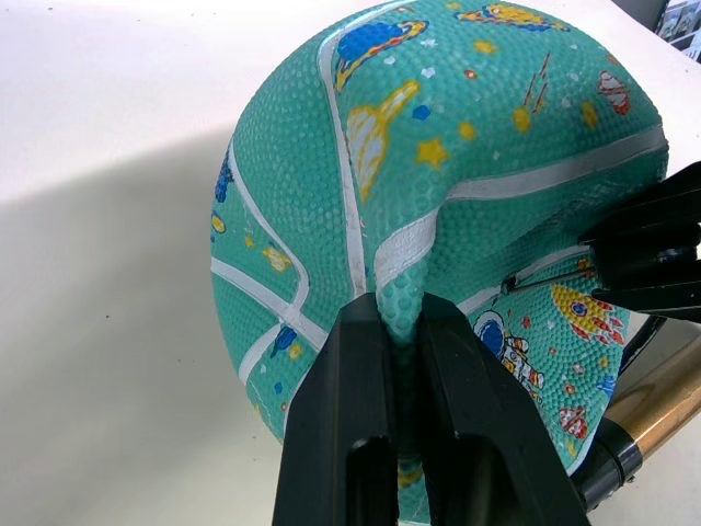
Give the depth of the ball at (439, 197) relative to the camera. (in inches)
3.0 inches, roughly.
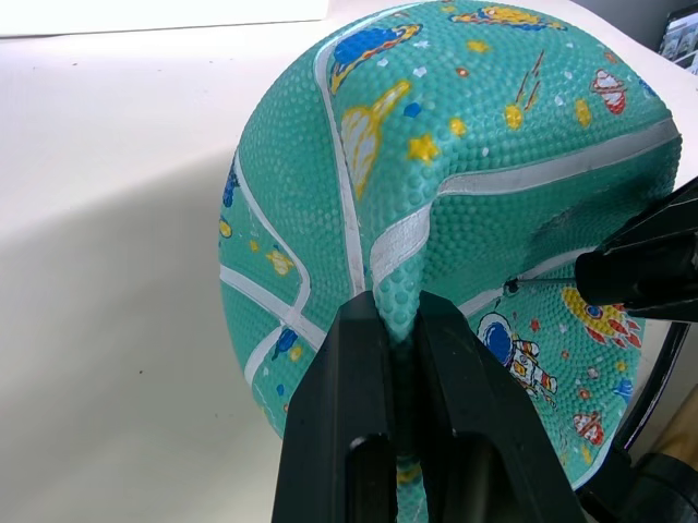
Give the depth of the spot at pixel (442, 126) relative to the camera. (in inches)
3.1 inches, roughly.
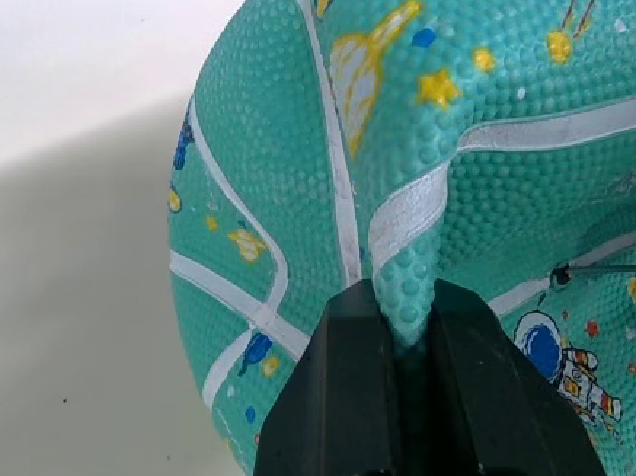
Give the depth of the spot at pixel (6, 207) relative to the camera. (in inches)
9.1 inches, roughly.
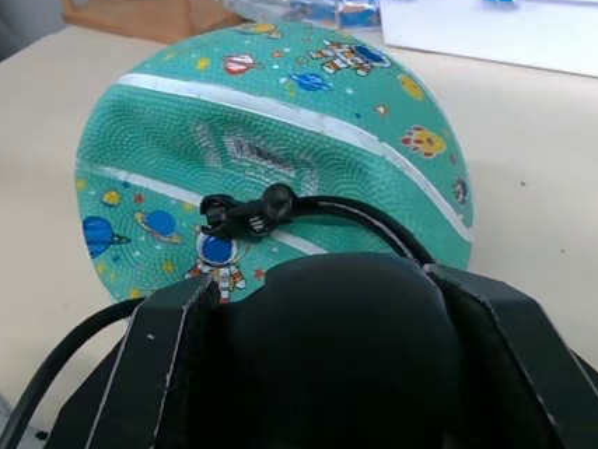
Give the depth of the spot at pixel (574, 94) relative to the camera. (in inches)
16.9 inches, roughly.
